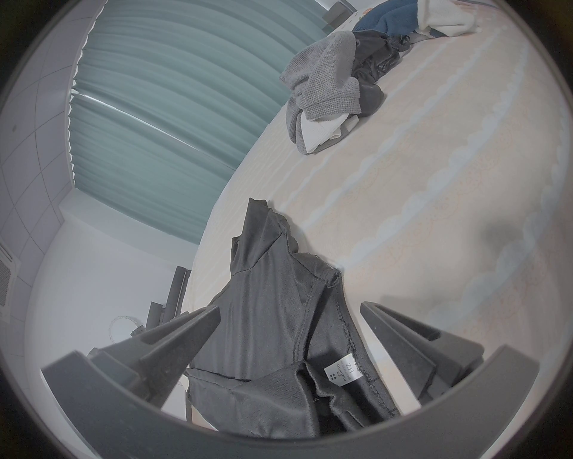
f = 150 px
What distance separates the spot at pixel [241, 107] from the camera in centimetres? Digits only. 107.1
Please give distance of the spot at pixel [241, 107] from the spot at pixel [245, 244]. I need it in centimetres. Digits only. 135.2
The spot at pixel [263, 168] vs the spot at pixel [245, 244]: is the first one nearer the camera? (yes/no) No
Quick one: the spot at pixel [418, 305] or the spot at pixel [295, 206], which is farther out from the camera? spot at pixel [295, 206]
Answer this for the image: the spot at pixel [235, 283] closer to the camera than the spot at pixel [175, 206]? (yes/no) Yes
Please determine how far apart the spot at pixel [175, 206] and the spot at pixel [263, 168] are. I need it in centimetres. Digits only. 189.6
